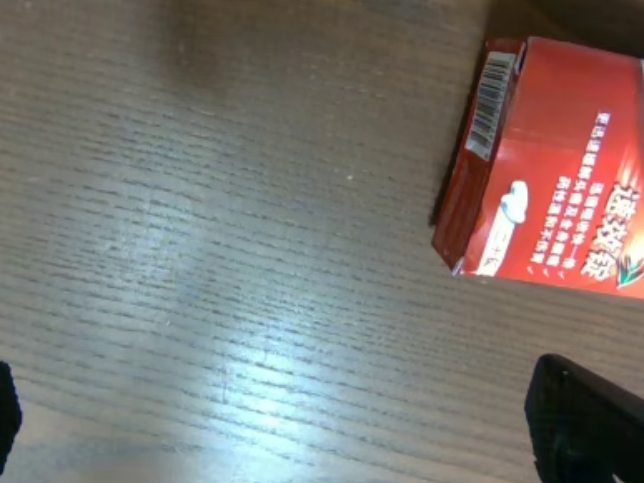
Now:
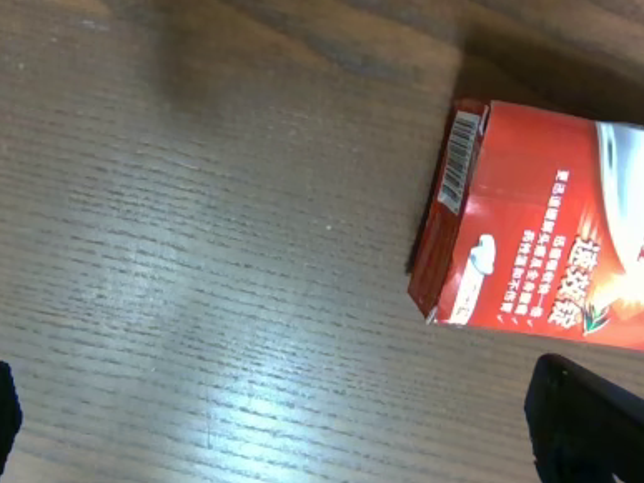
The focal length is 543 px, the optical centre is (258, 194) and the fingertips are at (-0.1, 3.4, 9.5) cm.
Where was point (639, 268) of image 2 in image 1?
out of view
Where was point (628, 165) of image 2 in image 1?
out of view
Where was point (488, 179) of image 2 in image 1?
[523, 121]
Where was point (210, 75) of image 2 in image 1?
[227, 15]
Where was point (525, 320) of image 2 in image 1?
[556, 272]
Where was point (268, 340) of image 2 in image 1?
[286, 294]
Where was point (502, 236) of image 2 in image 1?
[535, 182]
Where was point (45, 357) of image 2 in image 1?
[58, 310]
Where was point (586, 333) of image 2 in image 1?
[620, 287]
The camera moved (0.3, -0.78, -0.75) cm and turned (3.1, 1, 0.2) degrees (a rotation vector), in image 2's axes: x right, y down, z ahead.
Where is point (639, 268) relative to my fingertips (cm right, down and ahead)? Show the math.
Match in image 1: out of view, so can't triangulate
Depth ≈ 16.3 cm
Right of the camera ≈ 11.6 cm
Down from the camera ≈ 2.3 cm
From the fingertips = (right, down, depth) - fingertips = (11.6, 2.3, 16.3) - (-0.1, 3.4, 9.5) = (11.7, -1.1, 6.8) cm
Between the fingers? no
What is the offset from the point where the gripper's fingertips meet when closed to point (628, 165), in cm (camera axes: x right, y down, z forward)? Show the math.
Match in image 1: out of view, so can't triangulate
Depth ≈ 15.7 cm
Right of the camera = (x - centre x) · depth / focal length = (628 - 258) · 15.7 / 543 = 10.7 cm
Down from the camera = (y - centre y) · depth / focal length = (165 - 194) · 15.7 / 543 = -0.8 cm
From the fingertips = (right, down, depth) - fingertips = (10.7, -0.8, 15.7) - (-0.1, 3.4, 9.5) = (10.8, -4.2, 6.2) cm
Between the fingers? no
